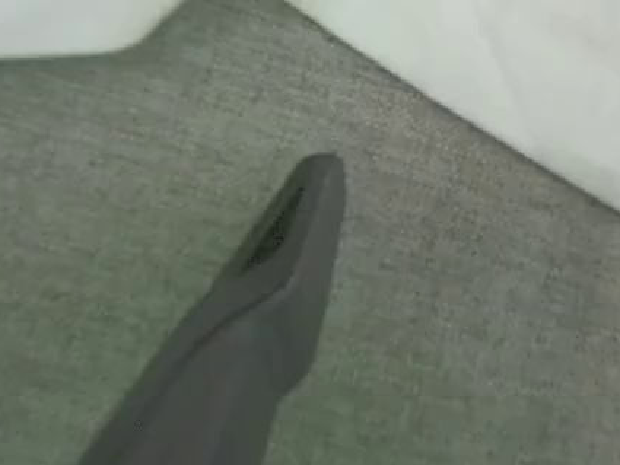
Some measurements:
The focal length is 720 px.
Q1. Please report the distance between the lens and the surface at 412,127.
A1. 11.5 cm

Q2. Please report the distance between the lens and the surface at 575,60.
A2. 11.3 cm

Q3. Please report the distance between the lens and the surface at 584,448.
A3. 11.3 cm

Q4. Please report the distance between the lens and the surface at 312,50.
A4. 11.5 cm

Q5. Please report the distance between the lens and the surface at 366,201.
A5. 11.4 cm

Q6. Please report the distance between the lens and the surface at 54,244.
A6. 11.3 cm

Q7. Looking at this photo, what's the depth of the surface at 547,417?
A7. 11.3 cm

Q8. Could you tell me how far apart the surface at 575,60 and the surface at 547,417 really are?
A8. 5.9 cm

